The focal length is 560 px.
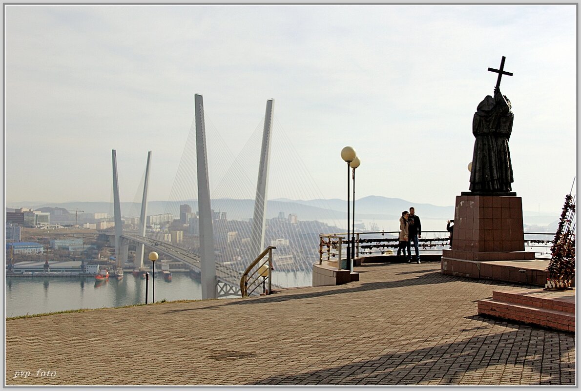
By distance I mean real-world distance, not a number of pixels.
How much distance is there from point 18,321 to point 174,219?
122ft

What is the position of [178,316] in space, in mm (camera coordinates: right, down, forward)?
(-1494, 1615, 7535)

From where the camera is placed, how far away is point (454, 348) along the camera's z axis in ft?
17.5

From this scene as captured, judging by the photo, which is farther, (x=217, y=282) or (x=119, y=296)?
(x=119, y=296)

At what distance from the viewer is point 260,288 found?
2608 cm

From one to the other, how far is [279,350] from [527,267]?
6477 mm

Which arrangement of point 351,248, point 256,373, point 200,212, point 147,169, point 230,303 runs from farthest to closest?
point 147,169, point 200,212, point 351,248, point 230,303, point 256,373

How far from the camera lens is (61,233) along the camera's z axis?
3341 centimetres

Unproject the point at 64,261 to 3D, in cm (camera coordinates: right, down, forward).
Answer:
(-1681, 490, 4181)

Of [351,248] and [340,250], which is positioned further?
[351,248]

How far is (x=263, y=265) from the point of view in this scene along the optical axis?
44.3 ft

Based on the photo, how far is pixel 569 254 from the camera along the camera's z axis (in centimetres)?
744

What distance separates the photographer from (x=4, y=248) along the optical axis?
489 cm

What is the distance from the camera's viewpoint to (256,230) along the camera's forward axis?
2722 centimetres

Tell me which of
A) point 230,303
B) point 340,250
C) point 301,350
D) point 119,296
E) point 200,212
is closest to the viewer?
point 301,350

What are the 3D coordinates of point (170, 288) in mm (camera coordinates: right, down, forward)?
(-8287, 6388, 38750)

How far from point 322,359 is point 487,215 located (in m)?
7.65

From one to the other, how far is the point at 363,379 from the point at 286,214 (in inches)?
1279

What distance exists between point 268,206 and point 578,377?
1185 inches

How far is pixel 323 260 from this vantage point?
13.0 meters

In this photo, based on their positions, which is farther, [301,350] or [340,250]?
[340,250]

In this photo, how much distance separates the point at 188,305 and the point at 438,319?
3909 mm

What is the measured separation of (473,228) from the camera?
38.3 feet
